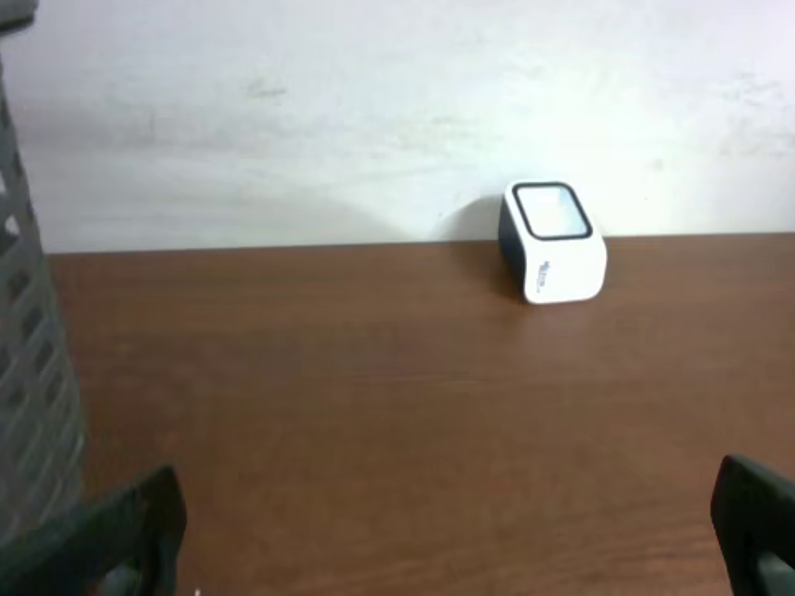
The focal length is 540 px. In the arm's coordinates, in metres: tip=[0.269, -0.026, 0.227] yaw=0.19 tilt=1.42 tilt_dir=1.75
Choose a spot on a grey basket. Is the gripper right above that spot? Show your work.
Grey basket: pixel (4, 431)
Going straight down, the gripper lands: below the image
Error right in the image ≈ -0.187 m
Error up in the image ≈ 0.099 m
Image right, in the arm's axes = (cos(yaw), sin(yaw)) = (cos(0.19), sin(0.19)) = (0.982, 0.189)
Image up, in the arm's axes = (-sin(yaw), cos(yaw)) = (-0.189, 0.982)
Move = error right × image right + error up × image up = -0.187 × (0.982, 0.189) + 0.099 × (-0.189, 0.982) = (-0.202, 0.062) m
New position = tip + move = (0.269, -0.026) + (-0.202, 0.062) = (0.067, 0.036) m
Length of the move = √((-0.202)² + 0.062²) = 0.211 m
Lined up (within 0.02 m)? 0.211 ≥ 0.02, so no
